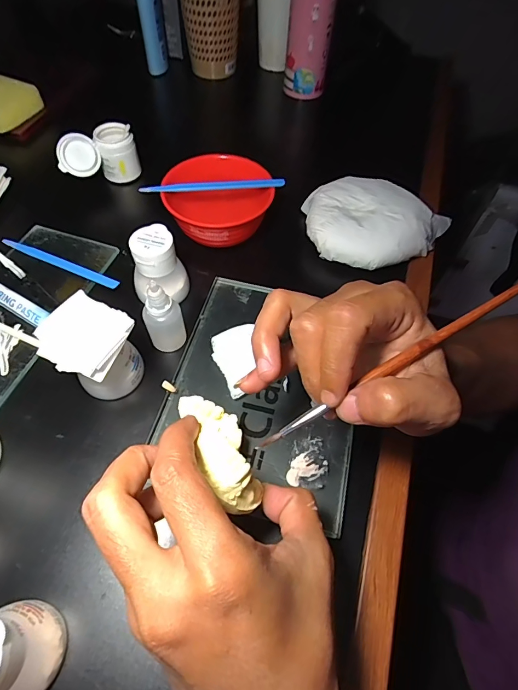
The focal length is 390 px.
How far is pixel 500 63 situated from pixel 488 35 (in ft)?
0.362

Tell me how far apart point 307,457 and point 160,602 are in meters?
0.161

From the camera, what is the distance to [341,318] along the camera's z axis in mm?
183

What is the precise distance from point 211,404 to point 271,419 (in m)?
0.052

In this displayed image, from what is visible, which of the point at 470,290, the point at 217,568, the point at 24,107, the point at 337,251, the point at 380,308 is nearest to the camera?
the point at 217,568

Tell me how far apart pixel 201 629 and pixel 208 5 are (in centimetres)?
68.3

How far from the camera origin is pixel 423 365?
0.205 metres

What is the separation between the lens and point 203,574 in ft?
0.458

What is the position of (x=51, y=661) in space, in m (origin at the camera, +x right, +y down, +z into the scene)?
(-0.118, 0.180, 0.220)

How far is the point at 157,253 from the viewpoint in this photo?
12.72 inches

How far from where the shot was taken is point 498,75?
76.7cm

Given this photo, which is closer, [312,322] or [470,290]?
[312,322]

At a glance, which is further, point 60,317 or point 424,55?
point 424,55

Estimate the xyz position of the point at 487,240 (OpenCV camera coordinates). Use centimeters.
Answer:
(60.5, -27.8, 102.6)

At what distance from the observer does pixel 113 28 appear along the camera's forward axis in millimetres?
656

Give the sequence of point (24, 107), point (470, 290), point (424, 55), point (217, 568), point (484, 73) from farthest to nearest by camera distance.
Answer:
1. point (470, 290)
2. point (484, 73)
3. point (424, 55)
4. point (24, 107)
5. point (217, 568)

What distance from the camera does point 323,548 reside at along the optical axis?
0.192 metres

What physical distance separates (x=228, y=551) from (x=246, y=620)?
0.024 metres

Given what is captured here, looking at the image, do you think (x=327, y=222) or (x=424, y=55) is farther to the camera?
(x=424, y=55)

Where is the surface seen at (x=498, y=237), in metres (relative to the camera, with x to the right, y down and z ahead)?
(0.622, -0.281, 1.007)

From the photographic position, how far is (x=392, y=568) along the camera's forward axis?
10.08 inches

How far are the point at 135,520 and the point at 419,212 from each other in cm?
37.5

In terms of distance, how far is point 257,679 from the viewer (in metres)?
0.141
